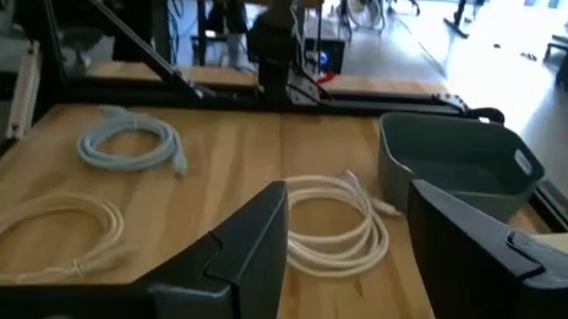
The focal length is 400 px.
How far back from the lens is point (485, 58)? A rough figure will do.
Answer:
381 cm, roughly.
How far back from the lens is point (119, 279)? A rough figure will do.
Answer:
41 cm, roughly.
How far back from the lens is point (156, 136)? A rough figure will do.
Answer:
63 cm, roughly.
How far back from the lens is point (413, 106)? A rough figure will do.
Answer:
75 cm, roughly.
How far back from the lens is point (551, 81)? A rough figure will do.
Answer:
341 cm, roughly.
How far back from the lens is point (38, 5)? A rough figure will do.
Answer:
61 cm, roughly.
